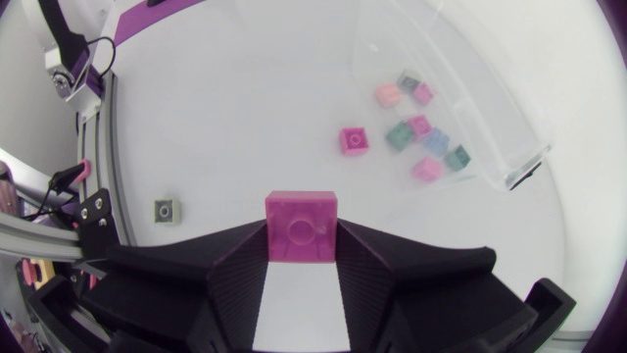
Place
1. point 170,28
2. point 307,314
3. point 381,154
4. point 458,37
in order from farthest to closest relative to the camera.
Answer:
point 458,37, point 170,28, point 381,154, point 307,314

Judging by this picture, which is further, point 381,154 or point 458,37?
point 458,37

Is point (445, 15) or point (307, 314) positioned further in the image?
point (445, 15)

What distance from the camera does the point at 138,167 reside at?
0.888 feet

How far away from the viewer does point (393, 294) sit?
0.129 feet

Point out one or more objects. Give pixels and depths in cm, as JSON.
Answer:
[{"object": "stray green brick", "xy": [166, 209], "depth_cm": 24.0}]

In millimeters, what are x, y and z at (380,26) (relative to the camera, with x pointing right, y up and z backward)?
(88, 161, -212)

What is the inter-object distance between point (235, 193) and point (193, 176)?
0.214 feet

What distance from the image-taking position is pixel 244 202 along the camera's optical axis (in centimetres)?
26.7

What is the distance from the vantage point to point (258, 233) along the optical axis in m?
0.080

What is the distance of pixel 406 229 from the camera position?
26.7 centimetres

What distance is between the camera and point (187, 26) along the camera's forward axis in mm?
381

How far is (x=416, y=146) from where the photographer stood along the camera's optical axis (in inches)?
12.12

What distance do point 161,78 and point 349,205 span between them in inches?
15.22

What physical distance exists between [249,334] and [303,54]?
39.0 centimetres

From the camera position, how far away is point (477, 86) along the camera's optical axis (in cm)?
38.0

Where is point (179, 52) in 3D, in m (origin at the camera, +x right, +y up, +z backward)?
(-0.248, 0.224, -0.351)

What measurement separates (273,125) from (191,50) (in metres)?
0.249
